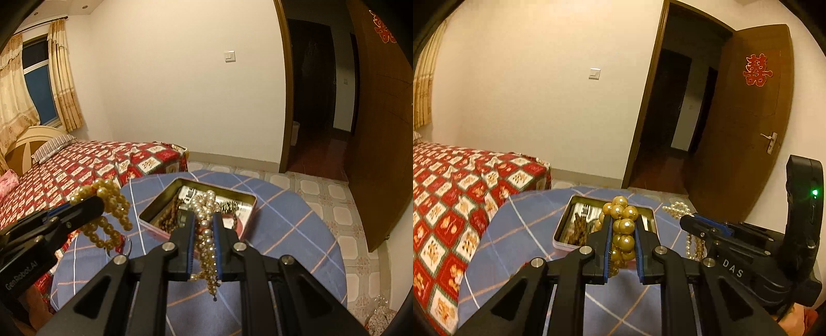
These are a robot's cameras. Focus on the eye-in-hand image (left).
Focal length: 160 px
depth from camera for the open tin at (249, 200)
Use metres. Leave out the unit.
0.315
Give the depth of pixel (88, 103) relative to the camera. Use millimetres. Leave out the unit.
1675
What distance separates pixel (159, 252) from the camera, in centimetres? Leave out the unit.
7.2
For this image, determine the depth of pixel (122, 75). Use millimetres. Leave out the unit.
1447
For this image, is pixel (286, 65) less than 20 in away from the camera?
no
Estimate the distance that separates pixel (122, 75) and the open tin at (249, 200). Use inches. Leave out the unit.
78.7
